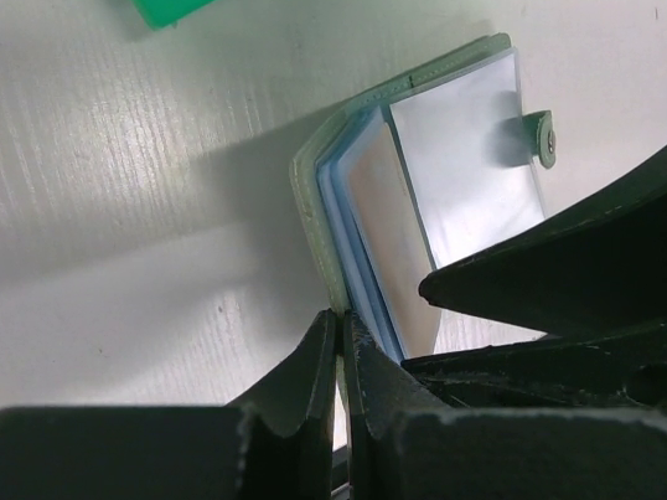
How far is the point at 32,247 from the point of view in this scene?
14.3 centimetres

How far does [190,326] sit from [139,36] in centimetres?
9.5

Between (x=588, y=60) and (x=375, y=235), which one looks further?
(x=588, y=60)

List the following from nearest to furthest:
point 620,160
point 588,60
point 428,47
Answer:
point 428,47
point 588,60
point 620,160

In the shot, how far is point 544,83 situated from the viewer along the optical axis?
24.0 cm

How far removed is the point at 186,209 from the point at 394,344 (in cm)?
8.3

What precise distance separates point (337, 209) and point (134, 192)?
6.7 centimetres

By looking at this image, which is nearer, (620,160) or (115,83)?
(115,83)

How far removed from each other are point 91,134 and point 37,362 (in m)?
0.073

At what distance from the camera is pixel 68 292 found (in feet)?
0.493

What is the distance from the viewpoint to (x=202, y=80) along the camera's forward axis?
6.27 inches

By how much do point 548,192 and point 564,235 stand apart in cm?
14.4

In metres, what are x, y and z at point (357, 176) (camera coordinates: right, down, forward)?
(0.007, -0.022, 0.150)

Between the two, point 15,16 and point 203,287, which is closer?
point 15,16

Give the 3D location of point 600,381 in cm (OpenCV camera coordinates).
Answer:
(5.4, 2.7, 9.5)

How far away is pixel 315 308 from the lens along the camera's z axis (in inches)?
7.75

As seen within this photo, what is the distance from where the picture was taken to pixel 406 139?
0.194 m

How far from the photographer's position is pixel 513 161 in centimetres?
23.4

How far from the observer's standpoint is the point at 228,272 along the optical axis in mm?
175

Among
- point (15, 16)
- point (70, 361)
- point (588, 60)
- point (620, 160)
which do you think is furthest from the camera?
point (620, 160)

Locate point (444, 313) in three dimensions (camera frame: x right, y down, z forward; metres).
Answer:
(0.054, 0.032, 0.237)

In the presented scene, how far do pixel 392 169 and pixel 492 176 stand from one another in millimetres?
72

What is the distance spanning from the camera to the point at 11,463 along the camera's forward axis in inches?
1.18
